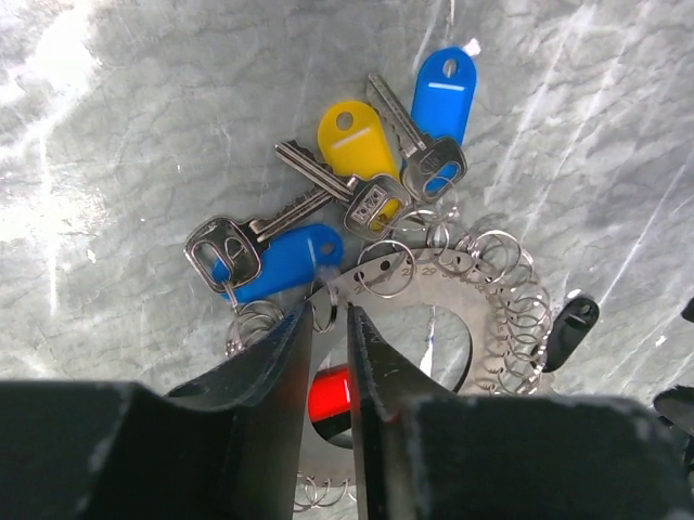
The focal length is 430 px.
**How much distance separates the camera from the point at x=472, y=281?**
7.6 in

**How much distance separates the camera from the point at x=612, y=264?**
8.8 in

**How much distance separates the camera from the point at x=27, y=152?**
4.5 in

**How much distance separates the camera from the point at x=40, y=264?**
5.1 in

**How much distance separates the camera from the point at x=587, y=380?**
10.6 in

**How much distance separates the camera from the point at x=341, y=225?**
6.2 in

